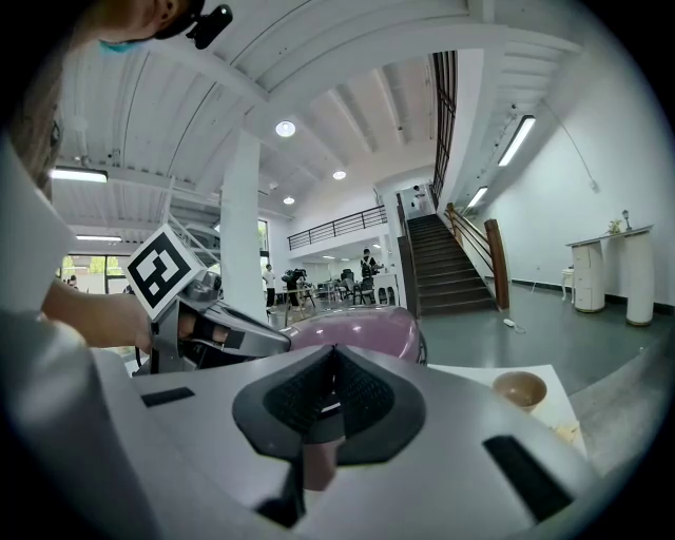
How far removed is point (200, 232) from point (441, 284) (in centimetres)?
347.5

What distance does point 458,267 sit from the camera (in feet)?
9.074

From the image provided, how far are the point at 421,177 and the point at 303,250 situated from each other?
657.3 cm

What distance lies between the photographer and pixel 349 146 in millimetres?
5801

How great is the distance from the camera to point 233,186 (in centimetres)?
111.1

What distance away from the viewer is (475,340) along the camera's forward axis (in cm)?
125.8

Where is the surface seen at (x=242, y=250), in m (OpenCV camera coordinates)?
(-0.745, -0.134, 1.129)

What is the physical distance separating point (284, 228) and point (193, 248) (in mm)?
7724

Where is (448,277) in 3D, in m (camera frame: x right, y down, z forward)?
(2.118, 0.195, 2.682)

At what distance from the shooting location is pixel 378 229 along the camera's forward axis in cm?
644.6

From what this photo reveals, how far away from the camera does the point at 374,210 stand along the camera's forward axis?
6.689 m

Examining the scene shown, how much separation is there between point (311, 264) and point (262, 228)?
10.100 feet

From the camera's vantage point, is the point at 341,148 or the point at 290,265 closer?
the point at 341,148

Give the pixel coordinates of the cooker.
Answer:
(364,329)

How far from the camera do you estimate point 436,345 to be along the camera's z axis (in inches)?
55.71

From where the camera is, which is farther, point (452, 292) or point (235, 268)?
point (452, 292)

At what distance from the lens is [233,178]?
43.84 inches

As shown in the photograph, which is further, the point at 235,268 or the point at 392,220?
the point at 392,220
